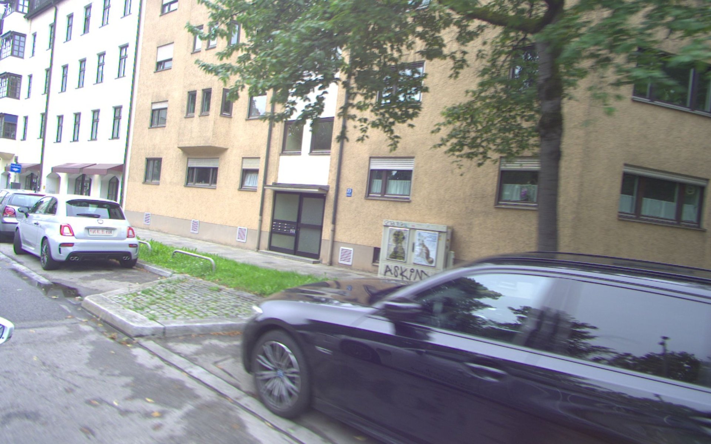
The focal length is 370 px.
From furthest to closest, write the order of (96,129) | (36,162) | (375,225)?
(36,162)
(96,129)
(375,225)

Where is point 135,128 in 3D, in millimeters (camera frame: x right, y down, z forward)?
(-11836, -5338, 19546)

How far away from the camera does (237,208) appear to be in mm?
14896

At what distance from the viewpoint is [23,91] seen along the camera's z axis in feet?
96.2

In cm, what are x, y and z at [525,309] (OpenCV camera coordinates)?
(152, 67, 330)

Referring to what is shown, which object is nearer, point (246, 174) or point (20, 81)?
point (246, 174)

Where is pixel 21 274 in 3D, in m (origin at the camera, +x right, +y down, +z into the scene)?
(-7.62, 0.93, 8.30)

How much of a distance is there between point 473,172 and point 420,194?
1.59 m

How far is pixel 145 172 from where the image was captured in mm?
18908

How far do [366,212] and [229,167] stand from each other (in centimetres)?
703

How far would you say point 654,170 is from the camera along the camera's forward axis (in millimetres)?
8972

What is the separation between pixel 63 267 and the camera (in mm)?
7536

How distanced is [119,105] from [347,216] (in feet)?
56.1

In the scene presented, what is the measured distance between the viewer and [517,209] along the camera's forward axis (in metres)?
9.21

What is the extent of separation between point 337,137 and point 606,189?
6.71 meters

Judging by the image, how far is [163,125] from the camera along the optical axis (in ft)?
60.1

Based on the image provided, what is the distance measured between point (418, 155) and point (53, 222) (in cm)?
880

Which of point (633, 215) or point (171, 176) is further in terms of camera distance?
point (171, 176)

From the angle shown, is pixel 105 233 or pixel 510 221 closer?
pixel 105 233

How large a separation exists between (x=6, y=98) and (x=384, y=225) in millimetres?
35691

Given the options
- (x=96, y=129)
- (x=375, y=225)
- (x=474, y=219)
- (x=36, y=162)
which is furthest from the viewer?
(x=36, y=162)

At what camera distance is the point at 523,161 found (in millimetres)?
9224

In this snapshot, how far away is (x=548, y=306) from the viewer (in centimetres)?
320
